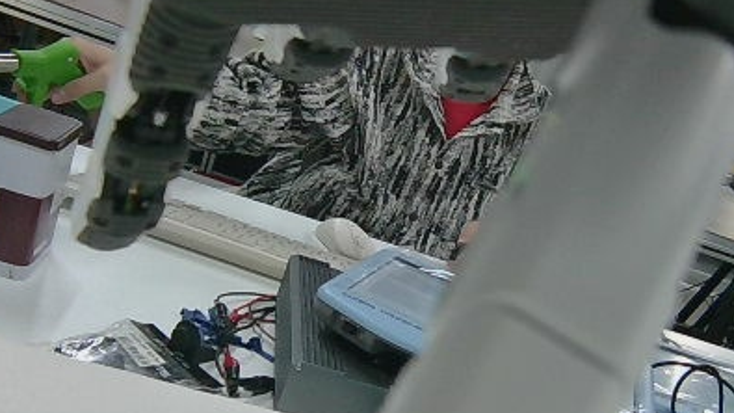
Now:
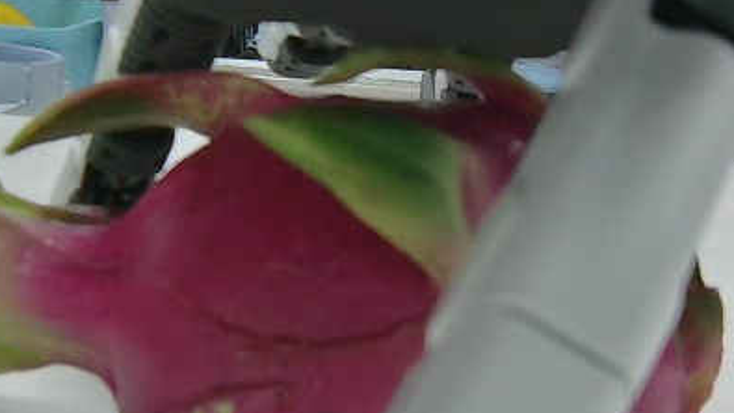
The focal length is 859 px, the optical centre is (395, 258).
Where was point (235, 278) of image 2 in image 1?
out of view
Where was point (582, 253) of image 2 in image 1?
moved
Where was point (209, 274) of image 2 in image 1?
out of view
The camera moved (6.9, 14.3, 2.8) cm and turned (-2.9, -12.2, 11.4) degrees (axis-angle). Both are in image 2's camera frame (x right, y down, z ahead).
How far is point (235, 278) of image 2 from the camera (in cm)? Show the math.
Match in image 1: out of view, so can't triangulate
Depth: about 12.2 cm
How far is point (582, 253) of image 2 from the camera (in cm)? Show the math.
Match in image 1: it moved, so can't triangulate
Depth: about 6.7 cm
